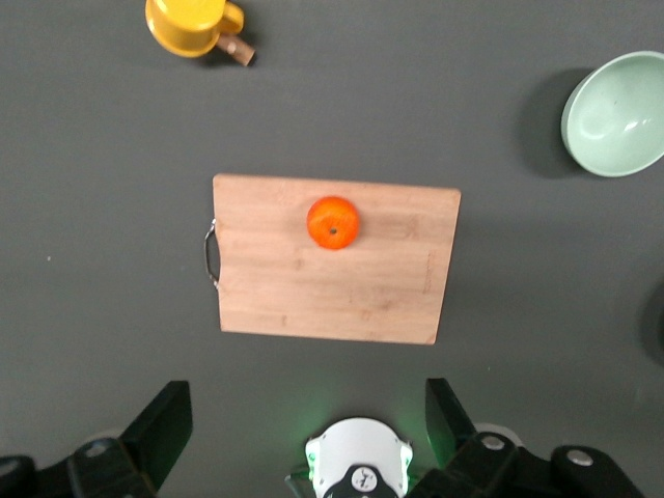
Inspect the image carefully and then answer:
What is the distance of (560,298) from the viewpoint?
598 millimetres

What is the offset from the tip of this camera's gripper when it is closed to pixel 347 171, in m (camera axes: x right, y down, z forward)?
(0.026, -0.172, 0.375)

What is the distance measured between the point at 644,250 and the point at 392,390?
1.401 ft

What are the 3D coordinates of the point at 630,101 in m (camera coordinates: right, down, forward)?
(0.362, -0.187, 0.489)

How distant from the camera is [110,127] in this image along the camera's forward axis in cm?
52.4

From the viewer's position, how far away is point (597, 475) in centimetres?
9.1

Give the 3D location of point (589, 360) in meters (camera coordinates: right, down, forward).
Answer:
(0.406, 0.171, 0.636)

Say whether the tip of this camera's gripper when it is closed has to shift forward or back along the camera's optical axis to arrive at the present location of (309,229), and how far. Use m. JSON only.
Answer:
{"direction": "forward", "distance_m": 0.342}

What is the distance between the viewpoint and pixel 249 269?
0.579 meters

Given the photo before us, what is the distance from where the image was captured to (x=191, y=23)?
1.261 ft

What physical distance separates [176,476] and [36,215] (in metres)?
0.519

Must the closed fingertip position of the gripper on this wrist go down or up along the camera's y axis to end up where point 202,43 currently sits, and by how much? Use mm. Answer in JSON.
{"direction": "up", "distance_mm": 287}

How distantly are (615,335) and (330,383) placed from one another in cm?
45.3

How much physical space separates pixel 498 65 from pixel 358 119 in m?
0.182

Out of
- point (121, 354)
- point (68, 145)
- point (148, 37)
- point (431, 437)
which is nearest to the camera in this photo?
point (431, 437)

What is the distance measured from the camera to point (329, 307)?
1.957 feet

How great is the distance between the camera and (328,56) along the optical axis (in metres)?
0.489

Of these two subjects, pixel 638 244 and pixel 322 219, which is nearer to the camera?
pixel 322 219

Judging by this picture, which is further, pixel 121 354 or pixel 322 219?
pixel 121 354

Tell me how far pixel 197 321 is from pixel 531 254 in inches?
20.05

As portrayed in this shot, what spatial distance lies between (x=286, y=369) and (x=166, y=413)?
21.25 inches

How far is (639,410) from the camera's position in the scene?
669mm

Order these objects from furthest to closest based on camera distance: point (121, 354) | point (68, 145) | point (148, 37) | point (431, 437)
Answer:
point (121, 354)
point (68, 145)
point (148, 37)
point (431, 437)

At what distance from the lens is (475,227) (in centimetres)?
56.2

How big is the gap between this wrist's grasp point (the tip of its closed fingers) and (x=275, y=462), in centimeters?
65.2

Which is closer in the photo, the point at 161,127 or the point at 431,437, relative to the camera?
the point at 431,437

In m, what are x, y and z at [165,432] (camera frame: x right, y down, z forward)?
(-0.055, 0.058, 0.129)
